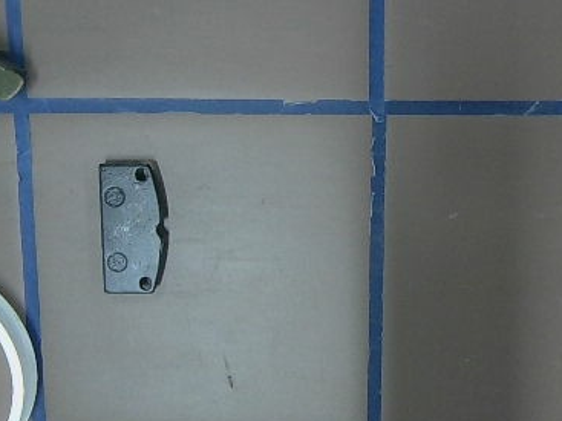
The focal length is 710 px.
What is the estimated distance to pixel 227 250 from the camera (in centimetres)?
49.6

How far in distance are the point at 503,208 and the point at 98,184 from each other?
276mm

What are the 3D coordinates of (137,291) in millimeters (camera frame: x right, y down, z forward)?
(-98, 56, 497)

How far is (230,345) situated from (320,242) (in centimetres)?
9.8

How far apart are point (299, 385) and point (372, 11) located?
10.39 inches

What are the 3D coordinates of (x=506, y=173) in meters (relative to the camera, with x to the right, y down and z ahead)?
(0.153, -0.025, 0.470)

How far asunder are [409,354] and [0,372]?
291 millimetres

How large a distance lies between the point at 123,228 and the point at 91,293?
5.6cm

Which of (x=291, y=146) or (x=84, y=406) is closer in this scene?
(x=291, y=146)

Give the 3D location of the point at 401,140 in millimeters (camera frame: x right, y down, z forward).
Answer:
(82, -48, 473)

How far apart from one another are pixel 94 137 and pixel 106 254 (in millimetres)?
80

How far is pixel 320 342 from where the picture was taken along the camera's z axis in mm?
501

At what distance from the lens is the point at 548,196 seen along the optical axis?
47.0cm

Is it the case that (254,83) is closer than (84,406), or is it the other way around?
(254,83)

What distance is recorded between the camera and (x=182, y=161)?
0.49m

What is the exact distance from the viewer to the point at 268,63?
0.47 meters

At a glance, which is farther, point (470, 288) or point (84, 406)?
point (84, 406)

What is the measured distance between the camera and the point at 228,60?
475 millimetres

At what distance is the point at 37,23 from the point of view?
48.2 cm

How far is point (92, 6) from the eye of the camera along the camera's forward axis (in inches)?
18.77

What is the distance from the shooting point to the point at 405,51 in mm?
463
